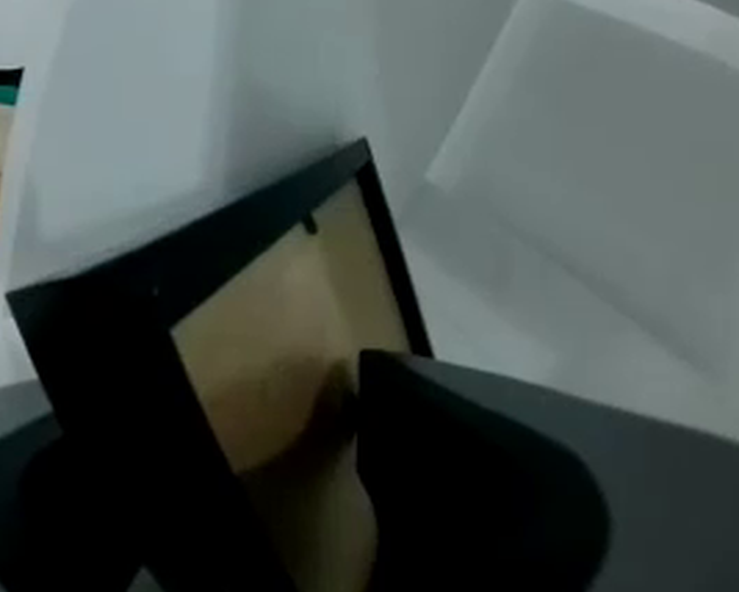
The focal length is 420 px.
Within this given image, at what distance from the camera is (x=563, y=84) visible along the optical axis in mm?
231

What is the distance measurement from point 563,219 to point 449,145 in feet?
0.282

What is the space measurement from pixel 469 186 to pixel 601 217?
8.4 centimetres

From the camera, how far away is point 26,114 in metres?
0.078

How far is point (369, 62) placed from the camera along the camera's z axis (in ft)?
0.505

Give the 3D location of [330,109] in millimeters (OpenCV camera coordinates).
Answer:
(-14, -74, 155)

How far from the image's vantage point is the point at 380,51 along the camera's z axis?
155mm

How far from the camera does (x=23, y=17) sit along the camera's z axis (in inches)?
16.08

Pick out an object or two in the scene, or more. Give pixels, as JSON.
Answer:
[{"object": "white shelf", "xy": [709, 120]}]

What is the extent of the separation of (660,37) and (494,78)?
10.5 cm

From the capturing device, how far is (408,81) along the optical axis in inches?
7.30

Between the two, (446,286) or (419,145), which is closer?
(419,145)

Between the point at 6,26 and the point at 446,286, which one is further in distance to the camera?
the point at 6,26

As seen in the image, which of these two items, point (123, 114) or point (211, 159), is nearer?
point (123, 114)

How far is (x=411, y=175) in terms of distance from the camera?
0.256 metres

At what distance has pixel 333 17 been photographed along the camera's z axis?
0.404 ft

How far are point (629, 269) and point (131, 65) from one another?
0.264 m

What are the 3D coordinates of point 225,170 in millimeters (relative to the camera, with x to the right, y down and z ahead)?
(-50, -42, 134)
